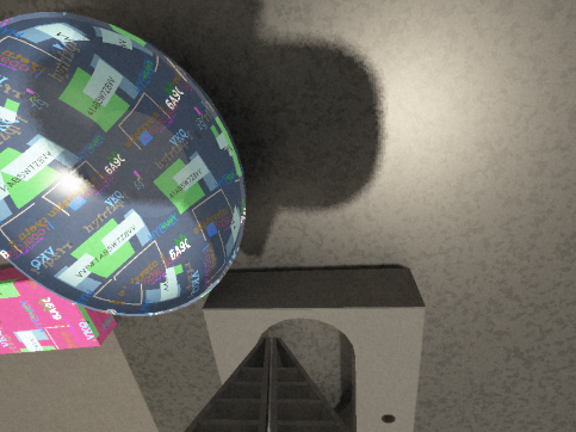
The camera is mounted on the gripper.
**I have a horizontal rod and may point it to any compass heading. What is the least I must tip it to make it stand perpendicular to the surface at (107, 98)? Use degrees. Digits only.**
60

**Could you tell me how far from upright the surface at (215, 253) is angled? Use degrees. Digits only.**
37

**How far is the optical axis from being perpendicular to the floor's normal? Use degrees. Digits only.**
65

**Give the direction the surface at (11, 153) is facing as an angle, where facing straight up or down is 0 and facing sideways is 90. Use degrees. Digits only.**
47

